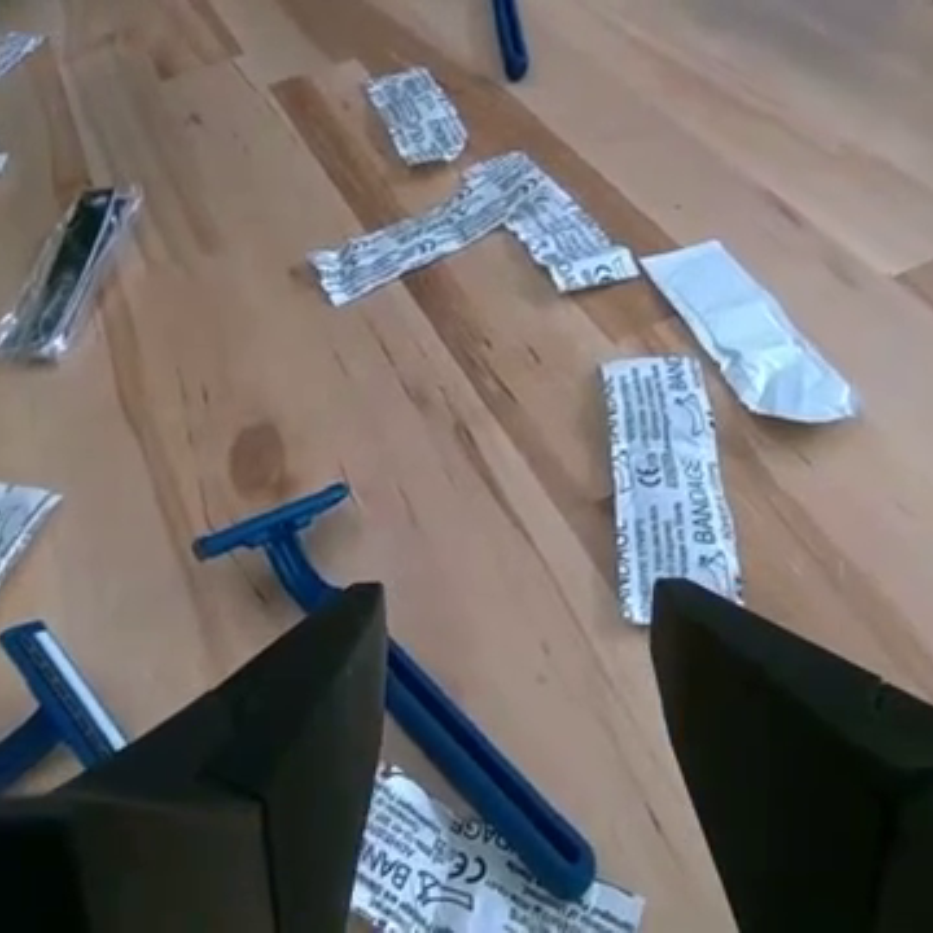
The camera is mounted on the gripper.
> Which way in the image, up or down, should the robot move the blue handle at (x=519, y=73) to put it at the blue razor at (x=553, y=851)?
down
> Is the blue razor at (x=553, y=851) positioned nearer to the camera than the blue handle at (x=519, y=73), or farther away from it? Answer with closer or farther.
closer
